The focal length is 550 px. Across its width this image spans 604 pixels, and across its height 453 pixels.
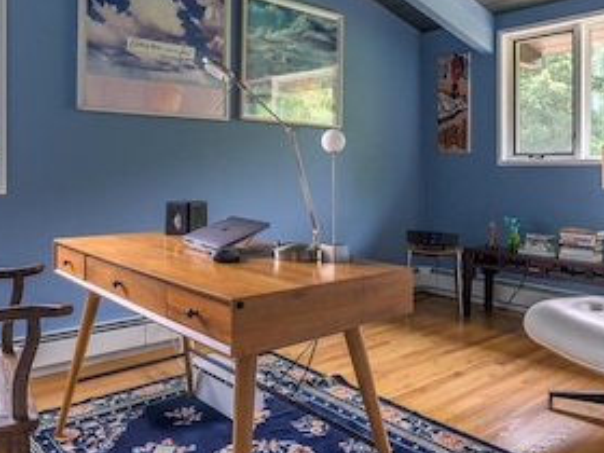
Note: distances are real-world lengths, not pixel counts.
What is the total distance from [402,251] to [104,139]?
8.93 ft

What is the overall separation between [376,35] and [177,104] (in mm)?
1908

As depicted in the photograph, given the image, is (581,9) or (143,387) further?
(581,9)

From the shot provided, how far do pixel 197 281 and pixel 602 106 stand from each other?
134 inches

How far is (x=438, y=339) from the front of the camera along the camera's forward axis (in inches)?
139

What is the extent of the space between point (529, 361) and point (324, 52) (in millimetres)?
2481

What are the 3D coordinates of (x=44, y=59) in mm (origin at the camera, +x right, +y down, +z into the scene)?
(-1341, -885, 2843)

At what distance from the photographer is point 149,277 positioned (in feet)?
5.14

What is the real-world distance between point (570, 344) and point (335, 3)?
289 centimetres

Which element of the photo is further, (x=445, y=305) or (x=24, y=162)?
(x=445, y=305)

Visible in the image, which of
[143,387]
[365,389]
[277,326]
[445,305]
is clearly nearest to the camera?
[277,326]

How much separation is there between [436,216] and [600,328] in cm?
251

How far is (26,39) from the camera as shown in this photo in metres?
2.78

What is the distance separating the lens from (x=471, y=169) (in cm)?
446

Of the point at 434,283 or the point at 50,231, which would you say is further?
the point at 434,283

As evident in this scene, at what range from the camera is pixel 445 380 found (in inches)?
114

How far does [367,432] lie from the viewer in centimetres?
232

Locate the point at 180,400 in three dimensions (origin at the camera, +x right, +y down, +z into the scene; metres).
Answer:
(-0.56, 0.78, 2.65)

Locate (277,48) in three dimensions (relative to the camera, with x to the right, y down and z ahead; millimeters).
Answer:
(-167, -1249, 3739)

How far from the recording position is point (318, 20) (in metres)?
3.93

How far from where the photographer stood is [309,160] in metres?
4.04

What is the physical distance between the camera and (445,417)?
2.49 m

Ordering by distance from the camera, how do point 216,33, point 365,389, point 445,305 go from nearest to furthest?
point 365,389 < point 216,33 < point 445,305
